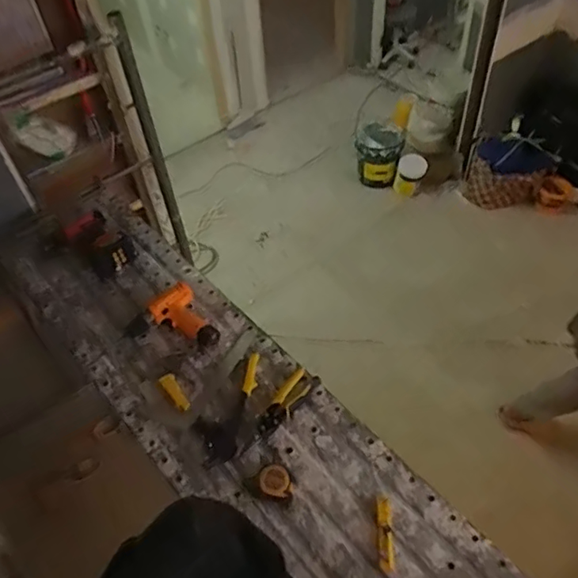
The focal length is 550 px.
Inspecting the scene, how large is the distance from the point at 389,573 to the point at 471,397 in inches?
73.19

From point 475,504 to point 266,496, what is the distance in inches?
77.26

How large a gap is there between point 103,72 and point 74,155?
0.342 m

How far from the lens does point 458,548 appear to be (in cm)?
100.3

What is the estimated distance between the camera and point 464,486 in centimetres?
268.8

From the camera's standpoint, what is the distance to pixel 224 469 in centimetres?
112.2

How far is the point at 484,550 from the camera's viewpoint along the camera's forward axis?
99.3 centimetres

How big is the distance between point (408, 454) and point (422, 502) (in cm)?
170.6

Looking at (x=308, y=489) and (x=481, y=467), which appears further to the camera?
(x=481, y=467)

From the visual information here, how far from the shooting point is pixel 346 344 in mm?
2650

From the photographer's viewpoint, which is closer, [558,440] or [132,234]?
[132,234]

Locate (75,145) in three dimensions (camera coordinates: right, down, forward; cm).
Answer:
(-68.0, -45.8, 175.5)

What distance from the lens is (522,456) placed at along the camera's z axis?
8.635 ft

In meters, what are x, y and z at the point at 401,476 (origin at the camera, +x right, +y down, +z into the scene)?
(0.222, 0.369, 1.085)

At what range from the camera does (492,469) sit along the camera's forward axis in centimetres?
267.4

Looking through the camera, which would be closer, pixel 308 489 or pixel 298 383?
pixel 308 489

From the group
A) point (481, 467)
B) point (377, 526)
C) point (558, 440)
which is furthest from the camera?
point (481, 467)

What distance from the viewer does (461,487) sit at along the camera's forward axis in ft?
8.822

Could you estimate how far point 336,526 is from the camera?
1043 mm

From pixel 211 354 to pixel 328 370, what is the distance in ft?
4.726

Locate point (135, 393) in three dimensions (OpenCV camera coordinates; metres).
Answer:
(-0.348, 0.239, 1.253)

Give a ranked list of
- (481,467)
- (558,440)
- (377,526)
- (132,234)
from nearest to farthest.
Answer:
(377,526)
(132,234)
(558,440)
(481,467)

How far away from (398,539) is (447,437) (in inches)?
69.60
